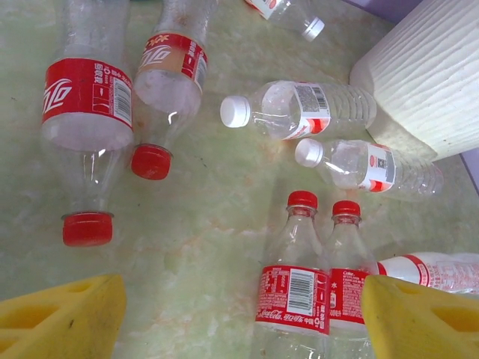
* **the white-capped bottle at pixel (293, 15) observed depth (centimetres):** 42.3
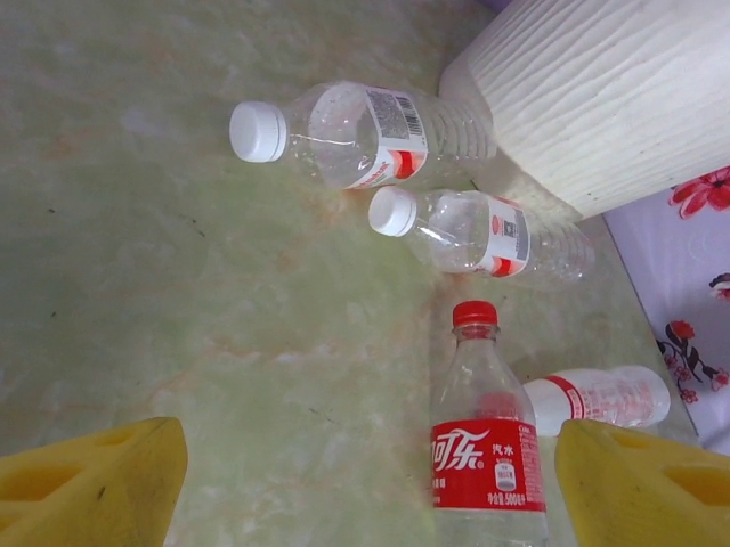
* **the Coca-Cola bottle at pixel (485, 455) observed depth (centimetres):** 23.9
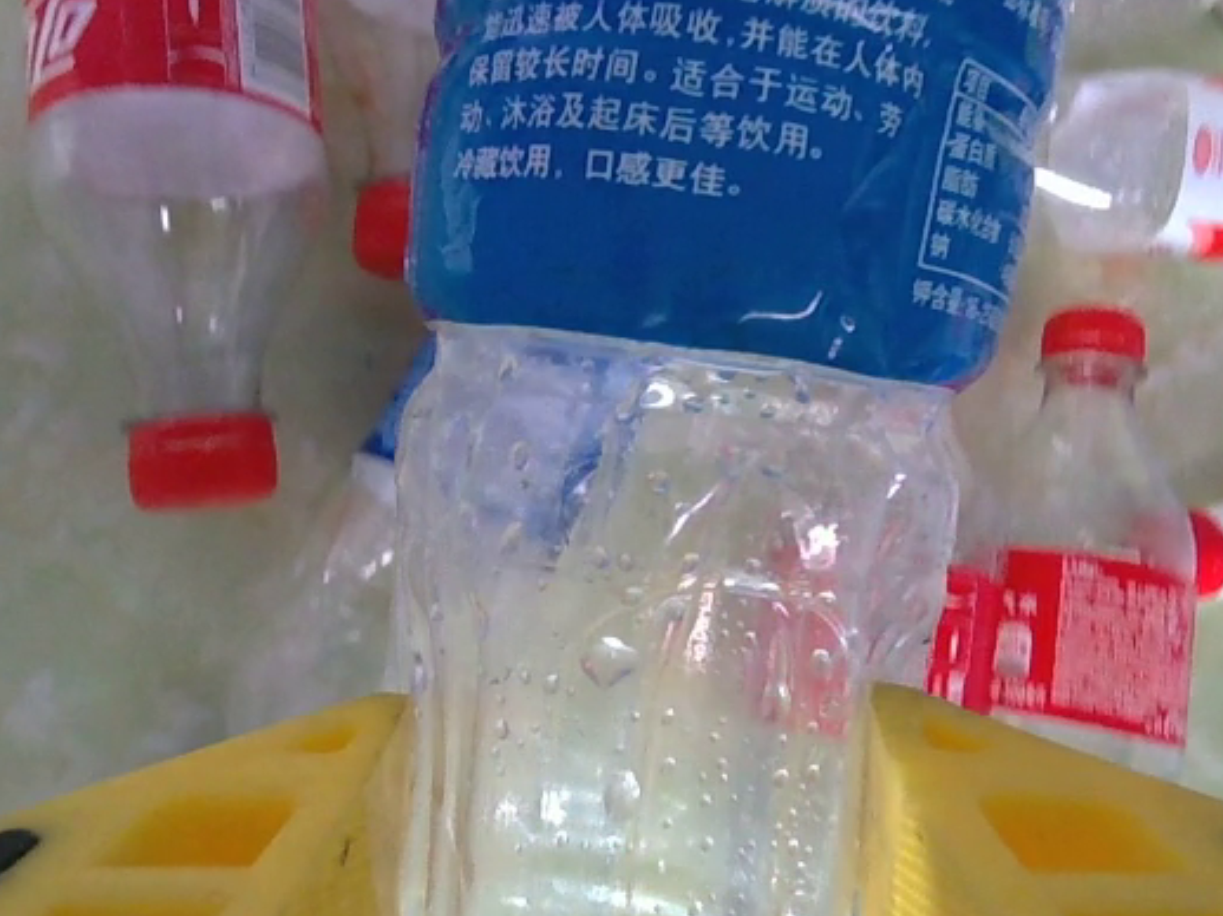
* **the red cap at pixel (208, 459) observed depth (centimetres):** 19.3
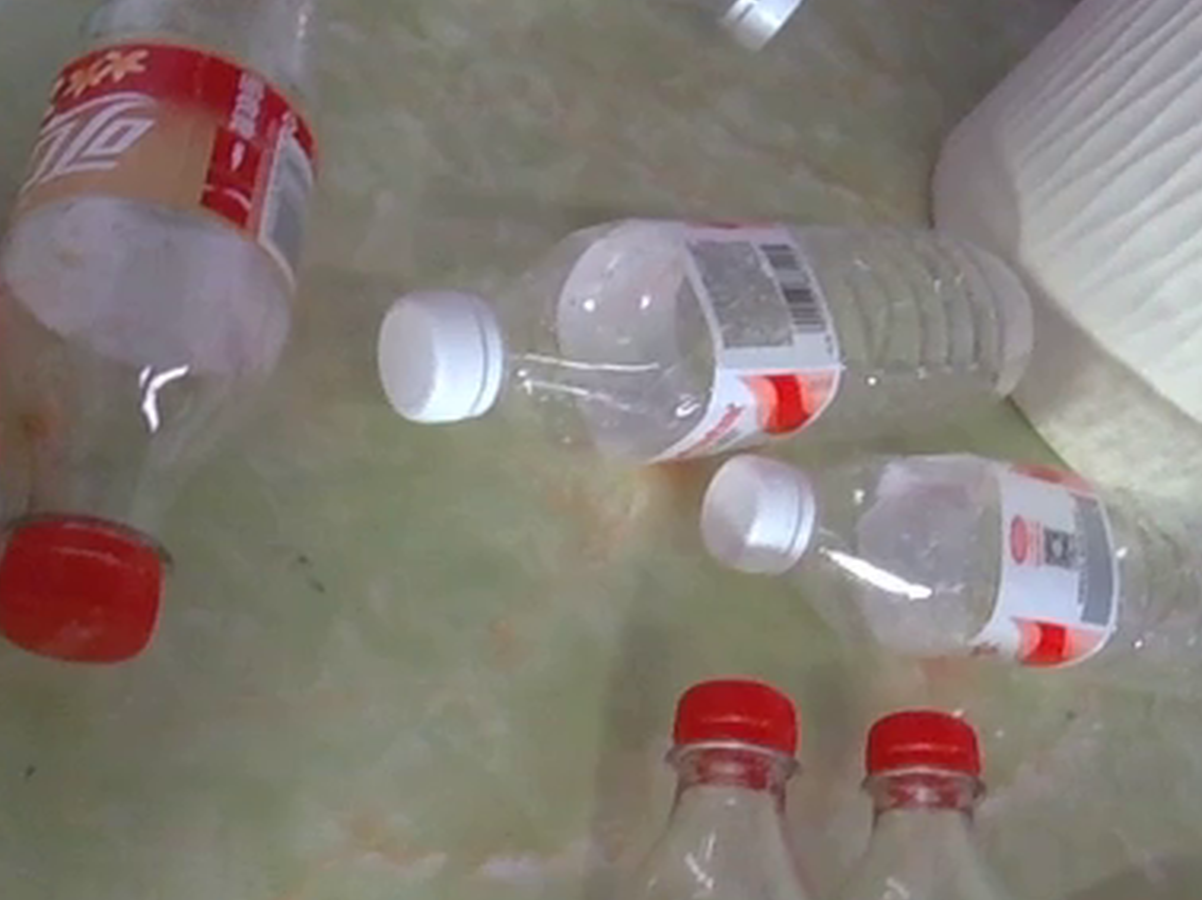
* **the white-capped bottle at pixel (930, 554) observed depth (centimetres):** 35.2
